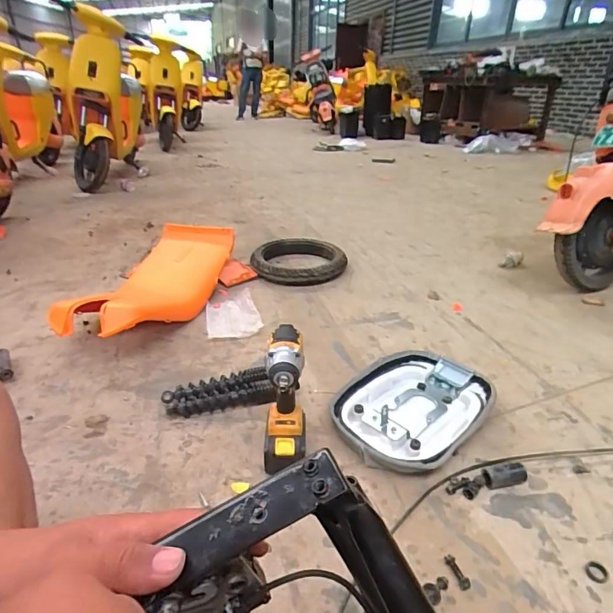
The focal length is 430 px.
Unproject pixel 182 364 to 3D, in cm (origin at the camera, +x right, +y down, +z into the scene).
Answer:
(-31.6, 14.9, 109.6)

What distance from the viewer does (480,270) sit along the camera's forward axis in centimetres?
167.9

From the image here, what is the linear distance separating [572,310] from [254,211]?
1.534m

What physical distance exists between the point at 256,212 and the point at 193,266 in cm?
92.6

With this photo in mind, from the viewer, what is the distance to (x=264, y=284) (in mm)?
1512

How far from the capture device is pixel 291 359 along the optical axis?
0.694 m

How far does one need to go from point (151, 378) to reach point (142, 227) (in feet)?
3.728

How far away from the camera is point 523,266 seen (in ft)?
5.615

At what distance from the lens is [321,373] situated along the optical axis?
1.070m

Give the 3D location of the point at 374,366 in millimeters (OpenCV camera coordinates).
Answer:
(163, 144, 1026)

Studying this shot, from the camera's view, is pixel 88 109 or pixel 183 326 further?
pixel 88 109

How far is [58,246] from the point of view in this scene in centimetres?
174.9

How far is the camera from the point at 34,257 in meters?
1.633

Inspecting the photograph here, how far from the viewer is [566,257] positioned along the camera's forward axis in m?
1.390

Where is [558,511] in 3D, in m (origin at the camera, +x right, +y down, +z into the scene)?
(0.435, 0.354, 0.736)

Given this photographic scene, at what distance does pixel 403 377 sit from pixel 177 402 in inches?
20.59

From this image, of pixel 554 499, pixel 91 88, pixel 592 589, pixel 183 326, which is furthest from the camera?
pixel 91 88

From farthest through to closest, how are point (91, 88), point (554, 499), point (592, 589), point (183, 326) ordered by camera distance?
point (91, 88) → point (183, 326) → point (554, 499) → point (592, 589)

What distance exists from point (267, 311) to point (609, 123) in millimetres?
1307

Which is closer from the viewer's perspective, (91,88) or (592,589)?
(592,589)

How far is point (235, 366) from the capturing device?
1093 mm

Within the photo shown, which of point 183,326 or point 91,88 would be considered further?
point 91,88

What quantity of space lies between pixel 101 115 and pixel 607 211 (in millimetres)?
2450
